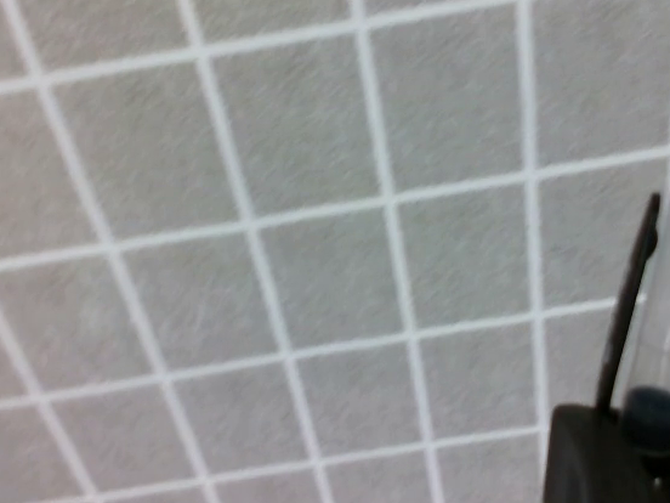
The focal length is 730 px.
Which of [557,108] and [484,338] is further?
[484,338]

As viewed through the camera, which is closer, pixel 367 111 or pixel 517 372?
pixel 367 111

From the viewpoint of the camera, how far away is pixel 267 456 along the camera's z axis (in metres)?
0.243

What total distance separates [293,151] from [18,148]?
0.219ft

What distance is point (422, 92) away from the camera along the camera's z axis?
0.184 m

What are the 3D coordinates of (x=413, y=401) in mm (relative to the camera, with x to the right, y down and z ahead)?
(25, 48, 236)

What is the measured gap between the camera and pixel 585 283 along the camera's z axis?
21.8 cm

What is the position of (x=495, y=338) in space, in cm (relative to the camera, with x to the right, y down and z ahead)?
(4.9, 2.7, 22.5)

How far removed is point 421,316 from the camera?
0.219 m

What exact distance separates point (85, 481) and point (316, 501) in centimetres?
7.6

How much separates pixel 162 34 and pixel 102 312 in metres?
0.081

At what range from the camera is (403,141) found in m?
0.190

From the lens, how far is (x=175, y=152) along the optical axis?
0.613 feet

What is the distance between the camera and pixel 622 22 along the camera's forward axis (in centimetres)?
17.9

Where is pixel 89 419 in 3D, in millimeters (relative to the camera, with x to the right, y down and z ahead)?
(-75, 52, 228)

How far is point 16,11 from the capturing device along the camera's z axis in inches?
6.58

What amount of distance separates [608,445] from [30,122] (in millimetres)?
148

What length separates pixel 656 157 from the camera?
0.651ft

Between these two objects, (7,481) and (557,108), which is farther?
(7,481)

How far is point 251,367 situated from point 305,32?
10.1 cm

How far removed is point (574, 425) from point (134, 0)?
0.425 feet
